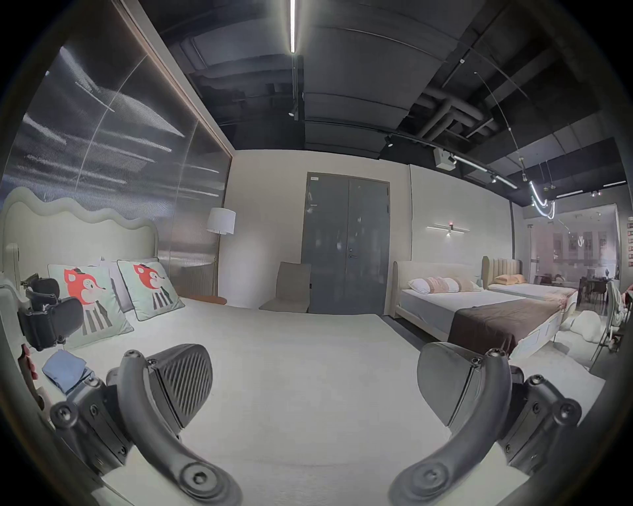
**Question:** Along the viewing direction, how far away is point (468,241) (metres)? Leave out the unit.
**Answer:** 3.08

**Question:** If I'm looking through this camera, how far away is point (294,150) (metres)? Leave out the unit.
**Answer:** 2.94

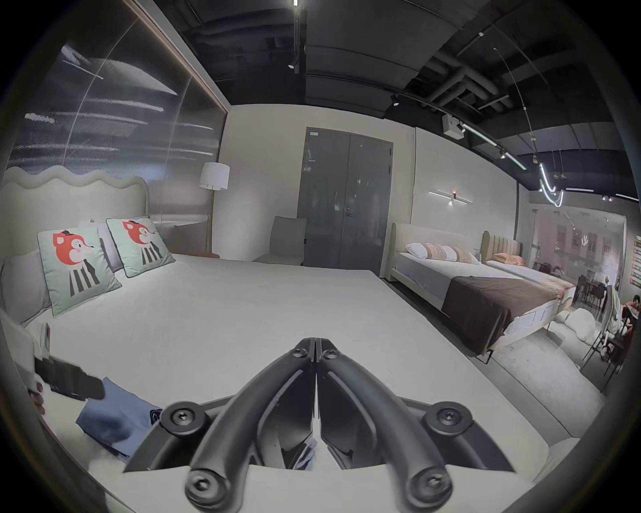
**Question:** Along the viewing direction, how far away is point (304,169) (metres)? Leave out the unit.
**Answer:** 2.68

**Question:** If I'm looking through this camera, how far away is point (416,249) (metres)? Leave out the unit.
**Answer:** 2.55

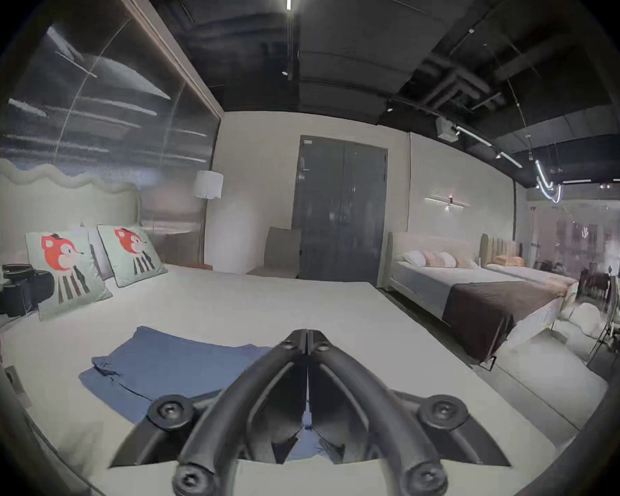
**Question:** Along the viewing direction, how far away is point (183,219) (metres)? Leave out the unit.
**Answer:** 2.17

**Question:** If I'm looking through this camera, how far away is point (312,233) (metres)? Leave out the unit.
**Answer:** 2.91

